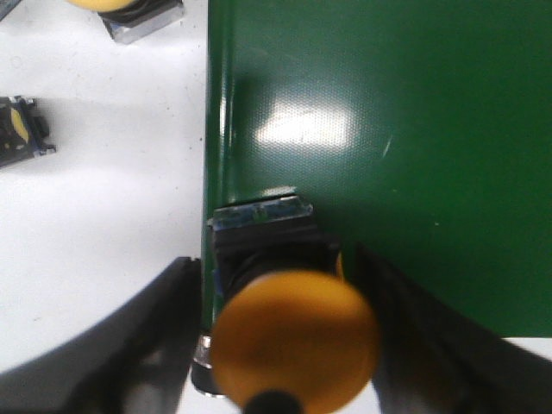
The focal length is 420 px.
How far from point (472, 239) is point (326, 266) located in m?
0.085

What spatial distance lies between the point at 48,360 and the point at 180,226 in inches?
6.39

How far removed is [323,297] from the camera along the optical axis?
94mm

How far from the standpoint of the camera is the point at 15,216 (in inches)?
8.83

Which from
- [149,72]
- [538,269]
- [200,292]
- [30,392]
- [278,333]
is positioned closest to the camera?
[30,392]

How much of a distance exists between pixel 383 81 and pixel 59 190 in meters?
0.172

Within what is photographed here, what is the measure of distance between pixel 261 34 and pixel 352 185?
6.6 centimetres

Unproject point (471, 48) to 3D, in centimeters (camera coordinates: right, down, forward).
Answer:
(7.3, -5.3, 16.1)

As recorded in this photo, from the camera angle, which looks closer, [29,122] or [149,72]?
[29,122]

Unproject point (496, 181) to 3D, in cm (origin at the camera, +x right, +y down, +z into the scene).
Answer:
(8.8, -0.3, 17.1)

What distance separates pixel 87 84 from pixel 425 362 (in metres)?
0.202

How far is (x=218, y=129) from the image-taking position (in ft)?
0.524

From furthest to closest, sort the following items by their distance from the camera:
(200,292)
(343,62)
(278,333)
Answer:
(343,62) > (200,292) > (278,333)

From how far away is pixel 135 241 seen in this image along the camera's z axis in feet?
0.761

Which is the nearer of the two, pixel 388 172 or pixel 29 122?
pixel 388 172

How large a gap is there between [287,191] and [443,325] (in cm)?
8.9

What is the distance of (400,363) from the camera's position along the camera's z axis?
9.4cm

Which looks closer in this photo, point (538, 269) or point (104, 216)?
point (538, 269)

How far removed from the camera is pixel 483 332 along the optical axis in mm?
81

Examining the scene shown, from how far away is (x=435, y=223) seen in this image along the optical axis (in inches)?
6.76

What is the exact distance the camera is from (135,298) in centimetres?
9.6

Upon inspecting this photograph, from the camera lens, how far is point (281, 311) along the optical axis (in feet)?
0.302

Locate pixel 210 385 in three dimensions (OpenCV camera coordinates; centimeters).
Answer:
(-2.7, 8.0, 17.2)
